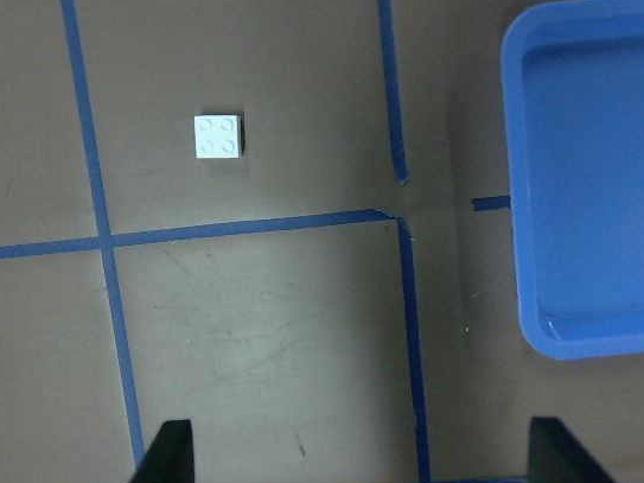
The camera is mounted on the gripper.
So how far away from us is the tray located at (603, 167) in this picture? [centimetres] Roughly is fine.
45 centimetres.

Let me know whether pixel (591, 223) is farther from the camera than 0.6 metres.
No.

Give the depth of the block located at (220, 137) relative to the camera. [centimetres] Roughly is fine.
46 centimetres.

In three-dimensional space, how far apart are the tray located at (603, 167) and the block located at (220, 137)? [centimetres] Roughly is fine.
32 centimetres.

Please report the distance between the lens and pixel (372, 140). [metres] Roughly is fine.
0.46 metres.

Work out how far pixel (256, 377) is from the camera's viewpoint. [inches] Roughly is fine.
20 inches.

